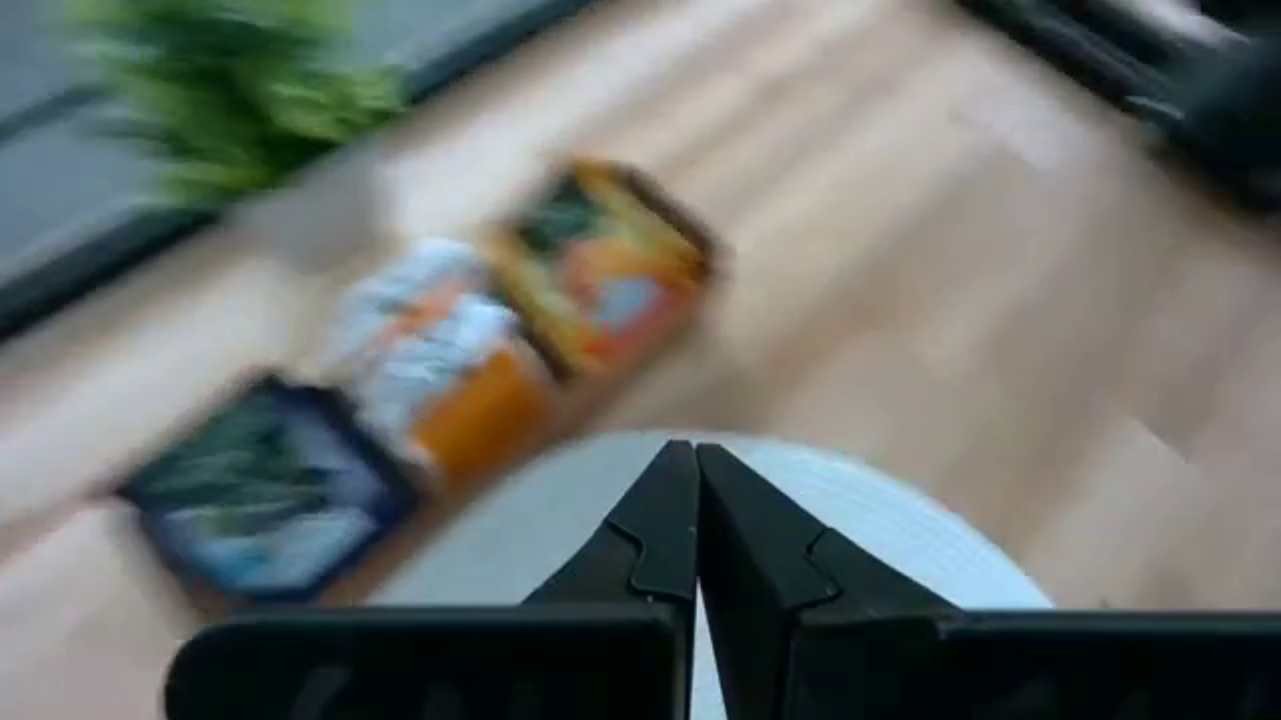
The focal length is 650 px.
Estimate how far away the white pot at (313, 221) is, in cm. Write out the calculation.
Actual size ≈ 5.8 cm
Edge pixels: (264, 249), (379, 185)
Size in pixels = √((379 − 264)² + (249 − 185)²) = 132 px
Distance = focal length × actual size / size in pixels = 650 × 5.8 / 132 = 28.6 cm
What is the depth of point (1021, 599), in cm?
30.0
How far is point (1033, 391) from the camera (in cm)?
35.1
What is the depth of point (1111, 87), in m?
0.46
